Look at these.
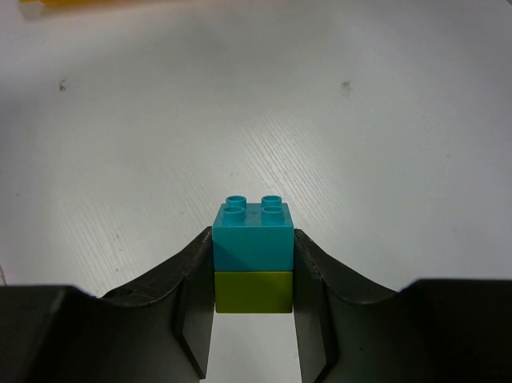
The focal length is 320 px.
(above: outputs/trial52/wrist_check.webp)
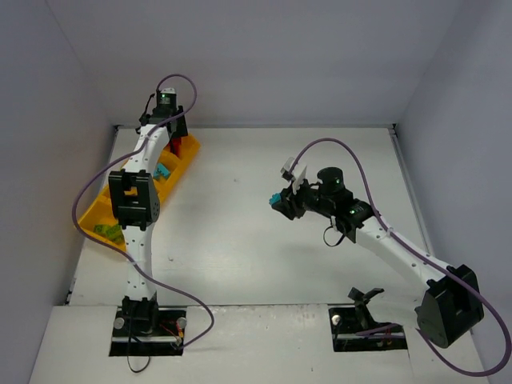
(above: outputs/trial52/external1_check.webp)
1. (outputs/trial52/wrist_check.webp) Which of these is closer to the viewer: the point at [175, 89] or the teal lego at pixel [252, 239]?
The teal lego at pixel [252, 239]
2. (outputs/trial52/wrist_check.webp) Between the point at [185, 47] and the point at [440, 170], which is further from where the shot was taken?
The point at [185, 47]
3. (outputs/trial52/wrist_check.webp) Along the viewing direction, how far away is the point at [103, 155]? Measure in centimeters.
~36.5 cm
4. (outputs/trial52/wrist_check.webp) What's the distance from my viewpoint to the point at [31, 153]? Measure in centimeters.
~37.0 cm
